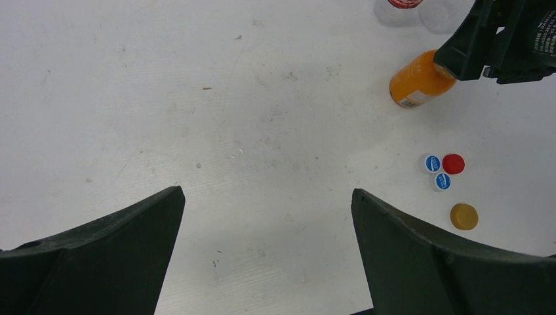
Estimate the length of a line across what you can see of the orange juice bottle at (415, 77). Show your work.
Actual size ≈ 5.8 cm
Edge pixels: (407, 65), (431, 99)
Apparent size = √((431 - 407)² + (99 - 65)²) = 42 px
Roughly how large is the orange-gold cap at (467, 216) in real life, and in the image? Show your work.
Actual size ≈ 4.4 cm
Edge pixels: (450, 216), (478, 216)
Apparent size = 478 - 450 = 28 px
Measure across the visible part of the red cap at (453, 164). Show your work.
Actual size ≈ 3.5 cm
Edge pixels: (442, 164), (464, 164)
Apparent size = 464 - 442 = 22 px
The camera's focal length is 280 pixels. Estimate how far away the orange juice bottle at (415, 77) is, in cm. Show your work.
Depth = focal length × actual size / apparent size = 280 × 5.8 / 42 = 38.7 cm
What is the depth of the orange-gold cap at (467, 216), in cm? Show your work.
Depth = focal length × actual size / apparent size = 280 × 4.4 / 28 = 44.0 cm
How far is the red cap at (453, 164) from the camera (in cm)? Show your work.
Depth = focal length × actual size / apparent size = 280 × 3.5 / 22 = 44.5 cm
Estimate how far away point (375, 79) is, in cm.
45.0
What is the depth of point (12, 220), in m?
0.34
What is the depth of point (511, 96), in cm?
49.3
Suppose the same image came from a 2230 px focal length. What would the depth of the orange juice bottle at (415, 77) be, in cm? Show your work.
Depth = focal length × actual size / apparent size = 2230 × 5.8 / 42 = 308.0 cm
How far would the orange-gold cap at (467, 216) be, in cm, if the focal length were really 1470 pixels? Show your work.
Depth = focal length × actual size / apparent size = 1470 × 4.4 / 28 = 231.0 cm
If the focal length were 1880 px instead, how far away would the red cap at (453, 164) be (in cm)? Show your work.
Depth = focal length × actual size / apparent size = 1880 × 3.5 / 22 = 299.1 cm
